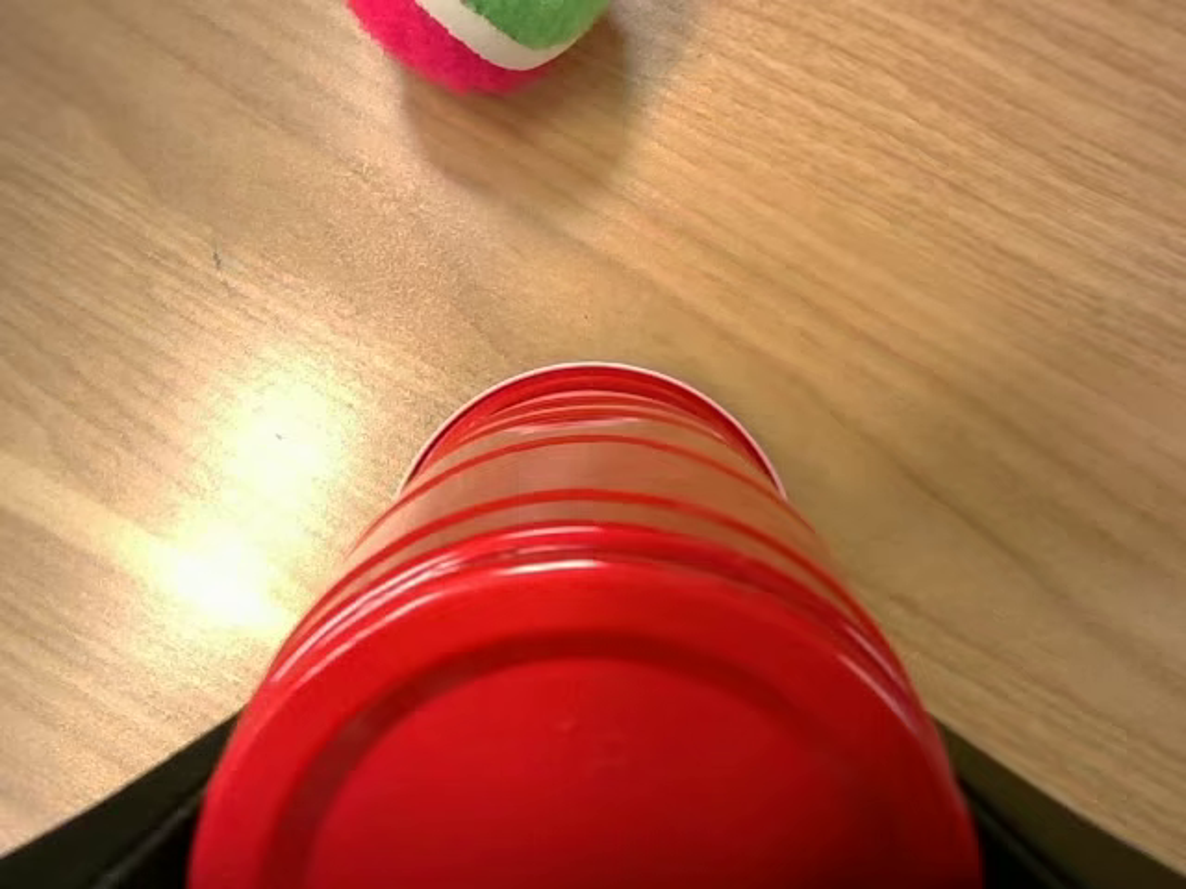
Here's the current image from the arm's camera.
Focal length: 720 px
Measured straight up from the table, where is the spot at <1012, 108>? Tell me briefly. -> Its height is 0.0 centimetres.
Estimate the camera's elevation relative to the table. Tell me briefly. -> It's 18.3 centimetres up.
